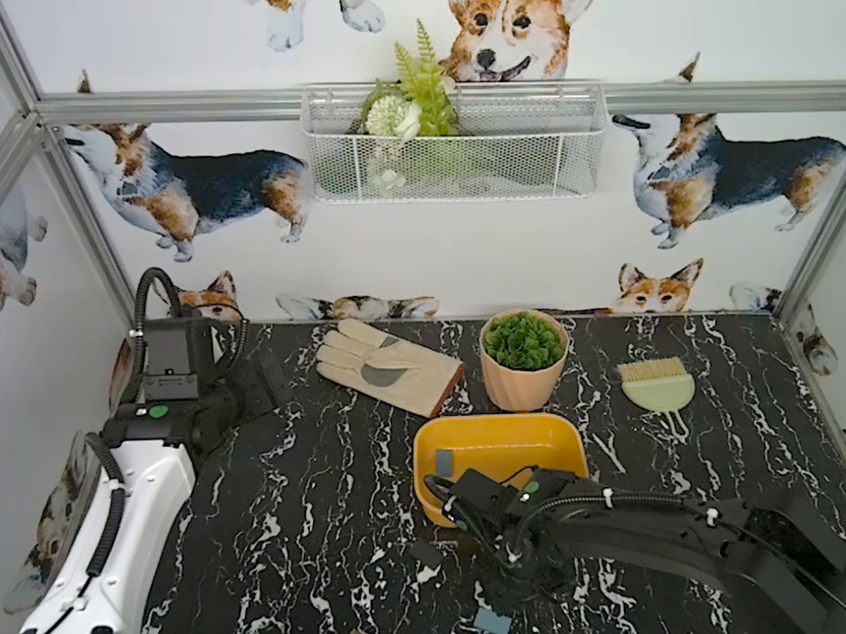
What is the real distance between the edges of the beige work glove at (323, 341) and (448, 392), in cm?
24.4
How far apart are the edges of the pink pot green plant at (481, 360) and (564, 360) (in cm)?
12.8
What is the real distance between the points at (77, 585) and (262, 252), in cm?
79.0
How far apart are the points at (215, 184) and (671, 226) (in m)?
0.745
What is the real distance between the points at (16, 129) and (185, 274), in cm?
33.3
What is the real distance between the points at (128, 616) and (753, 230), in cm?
108.3
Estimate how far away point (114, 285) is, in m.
1.164
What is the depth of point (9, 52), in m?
0.865
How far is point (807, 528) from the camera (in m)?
0.509
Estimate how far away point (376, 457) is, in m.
1.062
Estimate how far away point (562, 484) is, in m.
0.662
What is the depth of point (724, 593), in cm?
49.3
